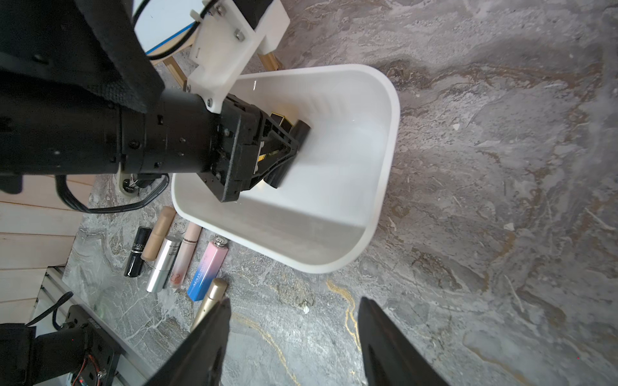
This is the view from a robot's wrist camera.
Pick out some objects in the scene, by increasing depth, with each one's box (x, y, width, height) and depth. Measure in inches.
pink lip gloss tube: [187, 236, 41, 65], 10.6 in
pink lip gloss tube: [169, 223, 33, 66], 11.9 in
silver lipstick tube: [146, 236, 36, 57], 12.5 in
beige cosmetic tube: [141, 206, 35, 56], 13.5 in
black cosmetic tube: [124, 227, 28, 51], 14.0 in

